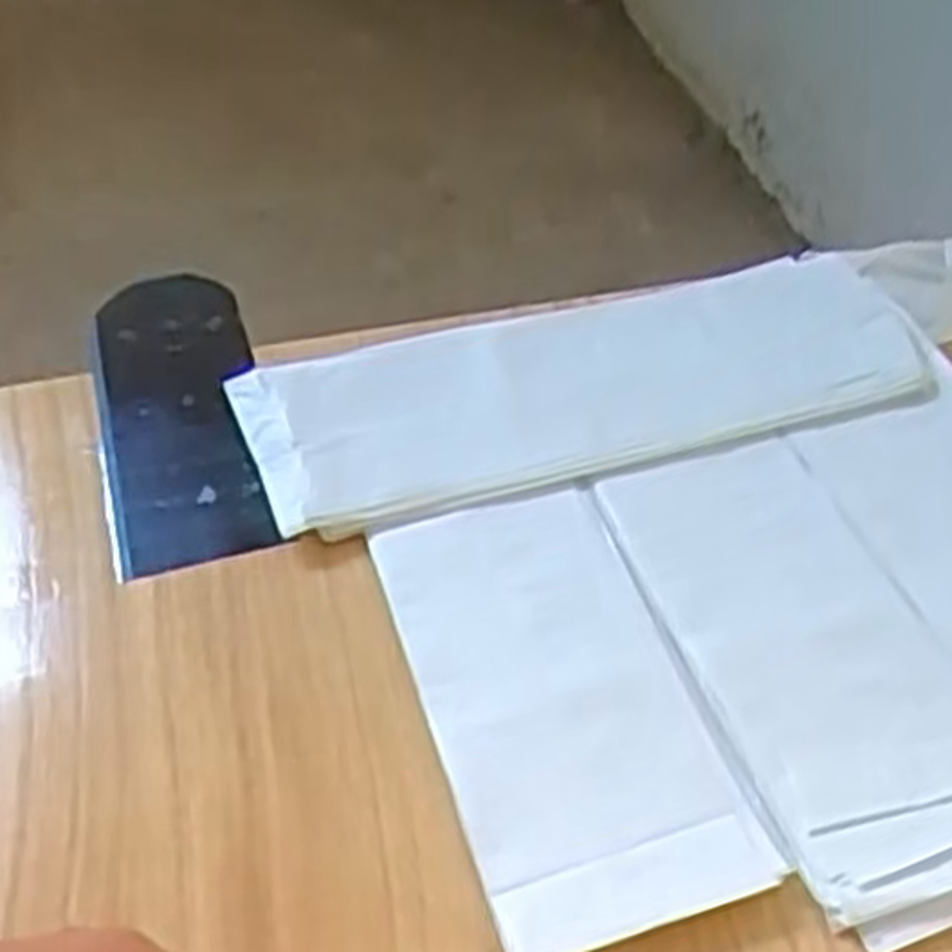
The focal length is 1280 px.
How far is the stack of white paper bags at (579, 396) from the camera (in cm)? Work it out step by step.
Edges: (256, 467), (914, 326)
Real span ≈ 26.3 cm
Span in pixels = sqrt((914 - 256)^2 + (467 - 326)^2) = 673 px
Distance from the camera = focal length * real span / span in pixels = 1280 * 26.3 / 673 = 50.0 cm
